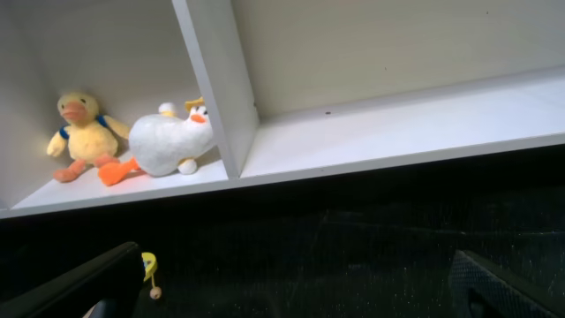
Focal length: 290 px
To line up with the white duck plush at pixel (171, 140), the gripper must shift left.
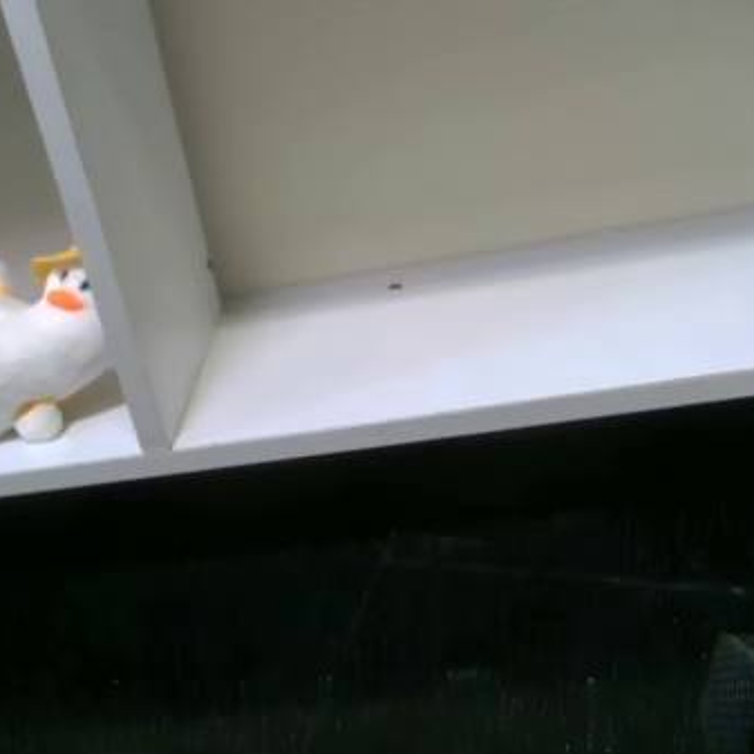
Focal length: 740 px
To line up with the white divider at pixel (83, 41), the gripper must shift left.
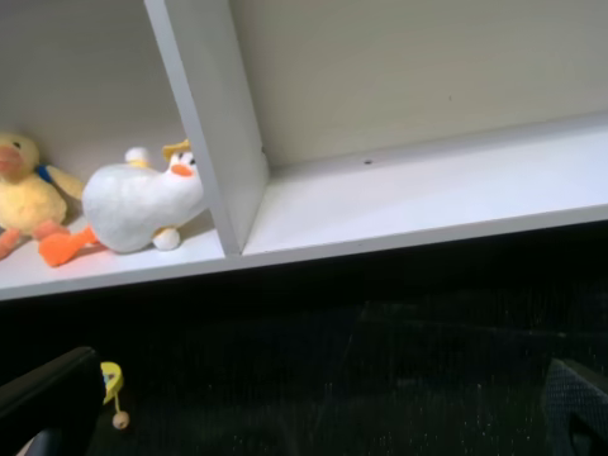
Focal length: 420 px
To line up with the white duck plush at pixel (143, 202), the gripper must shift left.
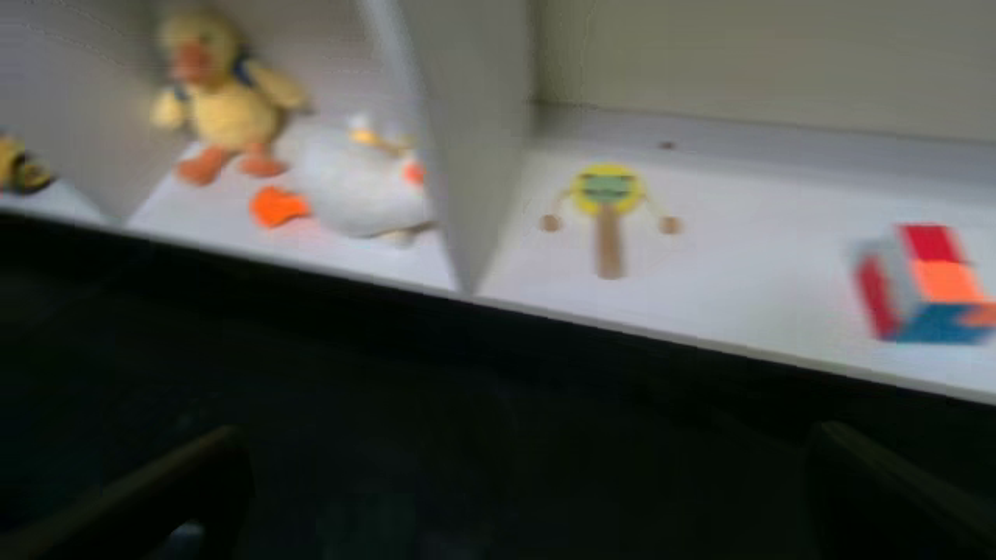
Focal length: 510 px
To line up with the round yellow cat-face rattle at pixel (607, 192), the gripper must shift right.
